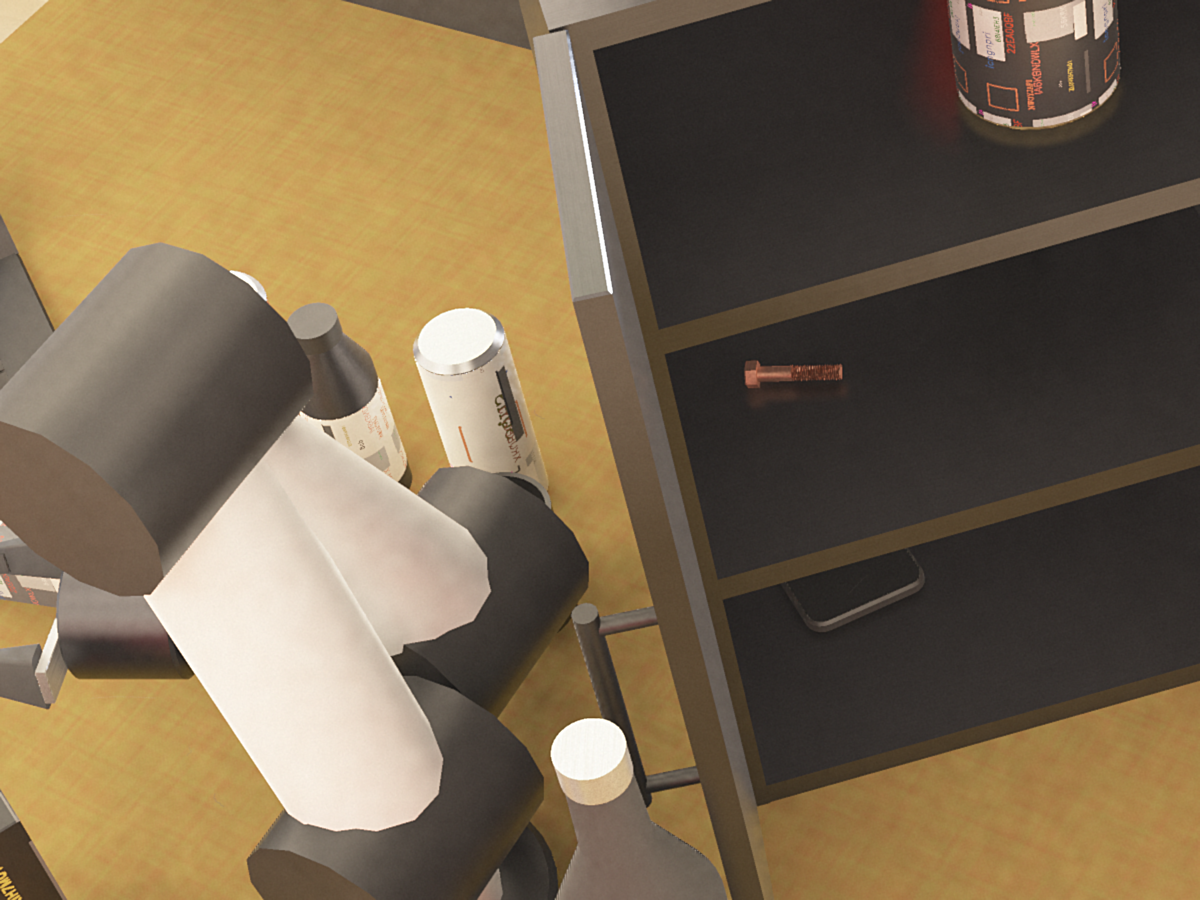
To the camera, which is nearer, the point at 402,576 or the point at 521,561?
the point at 402,576

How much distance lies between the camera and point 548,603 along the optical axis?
1318 millimetres

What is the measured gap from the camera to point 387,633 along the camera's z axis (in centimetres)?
124.8

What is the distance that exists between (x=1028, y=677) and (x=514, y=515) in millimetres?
289

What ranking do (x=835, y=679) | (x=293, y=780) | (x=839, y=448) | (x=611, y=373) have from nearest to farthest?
1. (x=611, y=373)
2. (x=293, y=780)
3. (x=839, y=448)
4. (x=835, y=679)

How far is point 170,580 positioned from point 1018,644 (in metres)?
0.494

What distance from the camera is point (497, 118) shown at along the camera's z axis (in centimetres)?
179.9

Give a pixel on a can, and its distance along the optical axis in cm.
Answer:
(477,394), 144.8 cm

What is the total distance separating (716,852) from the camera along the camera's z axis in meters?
1.338

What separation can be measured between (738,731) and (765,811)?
71 mm

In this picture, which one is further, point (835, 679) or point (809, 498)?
point (835, 679)

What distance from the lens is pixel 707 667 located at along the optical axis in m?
1.042

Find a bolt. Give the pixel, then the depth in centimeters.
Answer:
[788, 373], 129.9 centimeters

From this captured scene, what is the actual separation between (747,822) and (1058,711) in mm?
277

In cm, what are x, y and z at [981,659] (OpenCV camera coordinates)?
(20.5, 11.2, 137.4)

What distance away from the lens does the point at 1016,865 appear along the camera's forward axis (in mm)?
1298

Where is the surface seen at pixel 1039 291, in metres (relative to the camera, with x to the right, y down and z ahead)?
(0.226, -0.082, 1.319)

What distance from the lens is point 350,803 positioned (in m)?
1.197

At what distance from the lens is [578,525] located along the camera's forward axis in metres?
1.516
